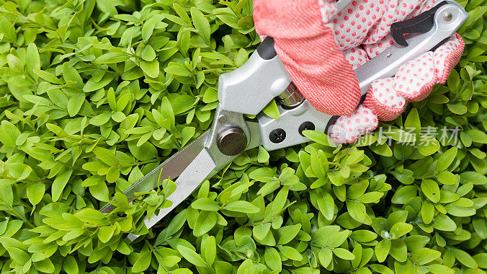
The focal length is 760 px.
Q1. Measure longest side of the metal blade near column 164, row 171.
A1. Around 0.069 metres long.

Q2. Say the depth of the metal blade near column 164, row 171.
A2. Estimated at 0.406 metres.

